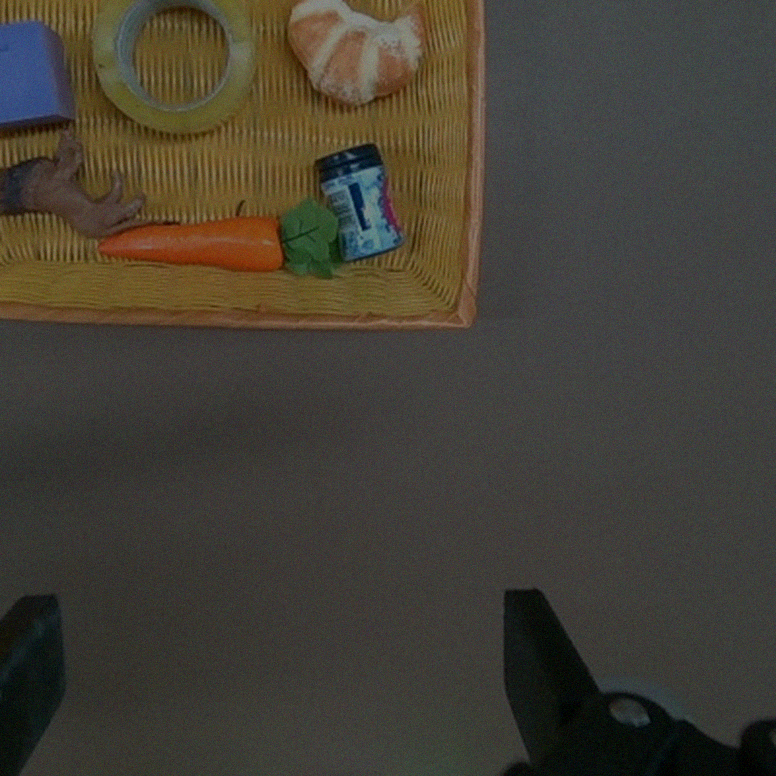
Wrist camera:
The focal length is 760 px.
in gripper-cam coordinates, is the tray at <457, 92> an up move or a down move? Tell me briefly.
The gripper should go up.
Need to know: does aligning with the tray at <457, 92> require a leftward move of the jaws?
no
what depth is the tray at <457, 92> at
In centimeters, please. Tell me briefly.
About 53.3 centimetres from the camera.
